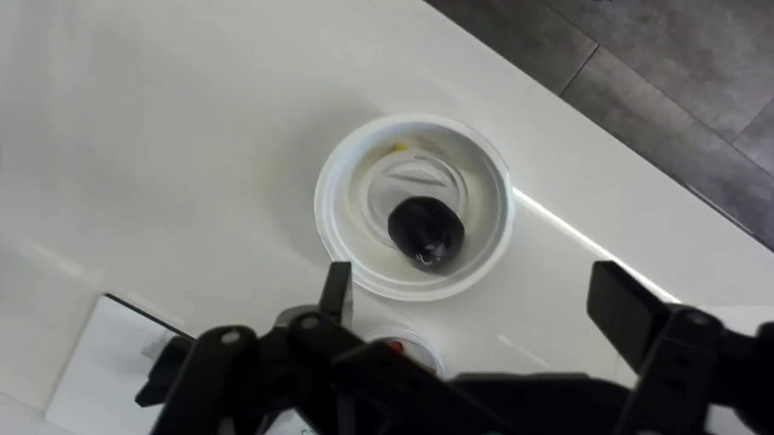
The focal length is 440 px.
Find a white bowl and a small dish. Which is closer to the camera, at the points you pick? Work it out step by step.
White bowl: pixel (329, 199), depth ≈ 34.6 cm
Small dish: pixel (431, 356), depth ≈ 42.4 cm
Depths: 34.6 < 42.4
Answer: white bowl
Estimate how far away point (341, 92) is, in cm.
36.2
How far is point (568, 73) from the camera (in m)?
1.195
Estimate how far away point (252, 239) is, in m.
0.414
